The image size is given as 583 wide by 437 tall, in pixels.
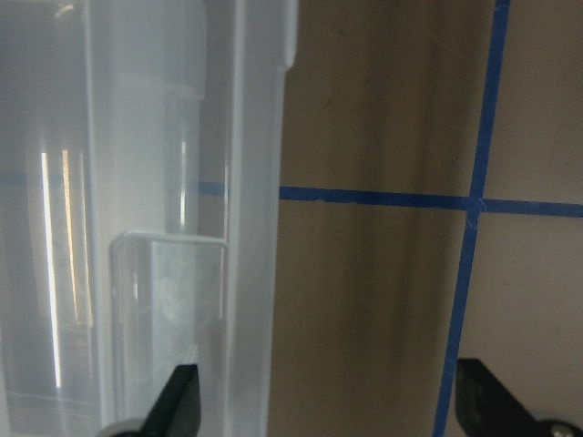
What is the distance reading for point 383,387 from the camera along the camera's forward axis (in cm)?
34.5

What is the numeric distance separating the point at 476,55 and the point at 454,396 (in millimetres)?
265

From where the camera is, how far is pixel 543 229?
31.4 centimetres

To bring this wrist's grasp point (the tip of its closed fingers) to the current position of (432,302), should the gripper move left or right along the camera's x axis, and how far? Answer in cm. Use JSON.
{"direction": "right", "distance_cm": 9.5}

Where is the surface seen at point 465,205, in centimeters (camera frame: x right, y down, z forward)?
(12.5, -0.8, 31.2)

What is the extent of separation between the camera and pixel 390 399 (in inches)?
13.67

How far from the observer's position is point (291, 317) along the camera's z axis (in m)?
0.333

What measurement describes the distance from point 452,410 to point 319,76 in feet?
0.943

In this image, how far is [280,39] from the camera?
28.9 centimetres

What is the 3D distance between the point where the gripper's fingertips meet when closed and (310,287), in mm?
168

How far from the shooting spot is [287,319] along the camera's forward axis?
334mm

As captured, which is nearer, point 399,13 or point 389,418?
point 399,13

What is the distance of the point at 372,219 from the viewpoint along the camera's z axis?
31.6 cm

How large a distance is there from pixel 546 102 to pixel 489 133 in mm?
44

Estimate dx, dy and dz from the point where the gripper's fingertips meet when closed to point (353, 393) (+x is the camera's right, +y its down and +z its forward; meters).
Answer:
(0.036, 0.087, 0.187)

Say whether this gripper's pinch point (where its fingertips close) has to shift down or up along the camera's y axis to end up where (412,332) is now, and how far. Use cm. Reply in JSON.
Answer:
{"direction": "down", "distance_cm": 3.3}

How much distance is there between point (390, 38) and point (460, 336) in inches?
9.12

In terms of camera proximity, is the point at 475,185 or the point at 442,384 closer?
the point at 475,185

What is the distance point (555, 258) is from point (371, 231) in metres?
0.142

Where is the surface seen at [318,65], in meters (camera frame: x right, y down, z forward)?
(0.015, -0.105, 0.293)

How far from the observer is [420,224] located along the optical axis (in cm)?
31.6

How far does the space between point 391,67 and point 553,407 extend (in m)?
0.305

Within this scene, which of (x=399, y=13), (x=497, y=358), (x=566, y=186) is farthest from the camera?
(x=497, y=358)

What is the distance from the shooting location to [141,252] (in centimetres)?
31.5

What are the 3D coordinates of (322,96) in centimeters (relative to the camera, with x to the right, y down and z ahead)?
(1.8, -8.4, 29.8)

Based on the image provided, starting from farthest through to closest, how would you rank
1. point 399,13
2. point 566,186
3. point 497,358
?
1. point 497,358
2. point 566,186
3. point 399,13

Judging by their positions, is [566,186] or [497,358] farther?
[497,358]
